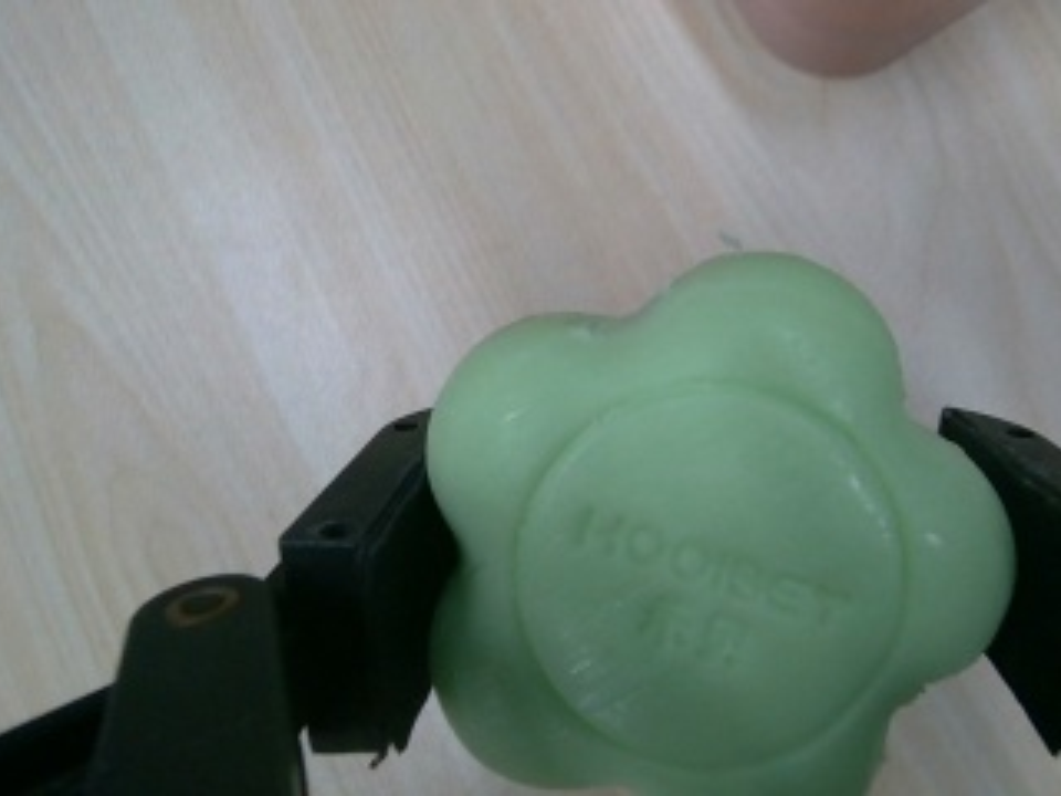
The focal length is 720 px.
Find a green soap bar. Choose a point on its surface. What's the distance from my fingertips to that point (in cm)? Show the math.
Where the fingertips would meet: at (685, 453), depth ≈ 11.2 cm
Green soap bar: at (734, 572), depth ≈ 6.6 cm
Ahead = object depth - fingertip depth = 6.6 - 11.2 = -4.6 cm
Right of the fingertips ≈ 0.1 cm
Down from the fingertips ≈ 0.8 cm
Straight-line distance = √(ahead² + right² + down²) = √((-4.6)² + 0.1² + 0.8²) = 4.7 cm
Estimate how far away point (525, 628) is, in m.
0.069
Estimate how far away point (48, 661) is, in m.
0.150
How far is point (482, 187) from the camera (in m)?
0.152
